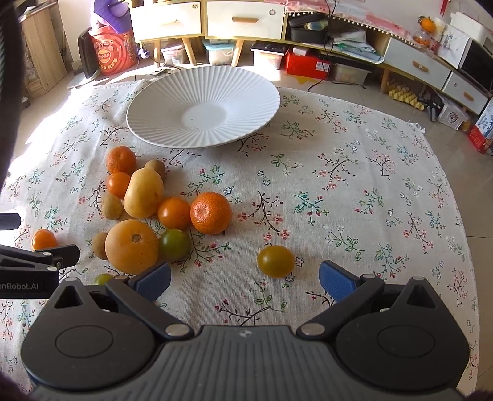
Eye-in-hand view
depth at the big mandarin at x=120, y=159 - 23 centimetres.
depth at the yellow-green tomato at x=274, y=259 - 18 centimetres.
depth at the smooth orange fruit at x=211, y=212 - 19 centimetres.
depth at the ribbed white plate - 32 centimetres.
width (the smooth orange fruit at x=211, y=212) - 4 centimetres.
